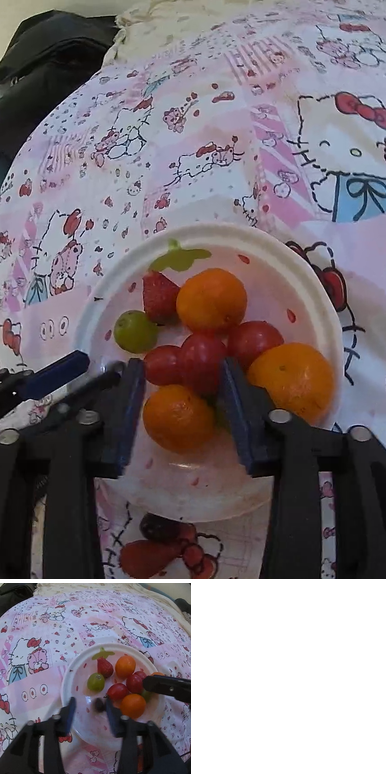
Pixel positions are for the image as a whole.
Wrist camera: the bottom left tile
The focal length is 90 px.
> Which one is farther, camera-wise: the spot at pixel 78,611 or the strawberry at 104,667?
The spot at pixel 78,611.
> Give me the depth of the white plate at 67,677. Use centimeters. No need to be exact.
14 centimeters.
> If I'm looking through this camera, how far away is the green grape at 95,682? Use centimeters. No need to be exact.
14 centimeters.
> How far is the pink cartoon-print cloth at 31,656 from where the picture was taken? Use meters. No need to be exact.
0.15 meters.
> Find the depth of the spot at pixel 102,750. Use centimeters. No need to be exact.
11 centimeters.
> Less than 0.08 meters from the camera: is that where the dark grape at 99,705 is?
No.
